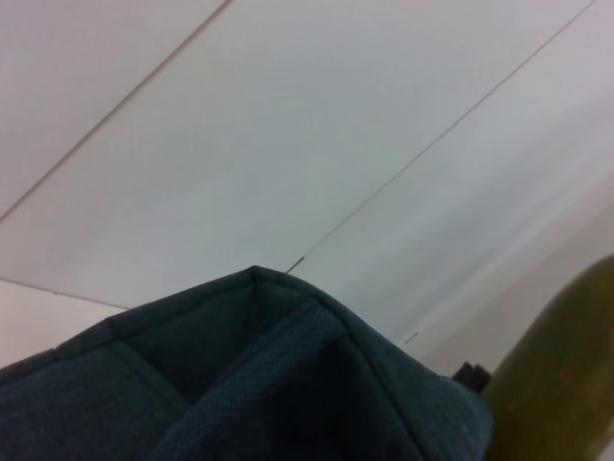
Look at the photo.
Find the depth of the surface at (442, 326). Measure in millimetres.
1463 millimetres
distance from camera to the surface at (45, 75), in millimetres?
338 millimetres
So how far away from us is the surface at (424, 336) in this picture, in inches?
56.7 inches
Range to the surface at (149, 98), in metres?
0.391 metres
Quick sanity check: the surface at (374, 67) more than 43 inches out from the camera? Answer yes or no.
No
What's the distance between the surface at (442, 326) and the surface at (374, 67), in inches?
42.3 inches
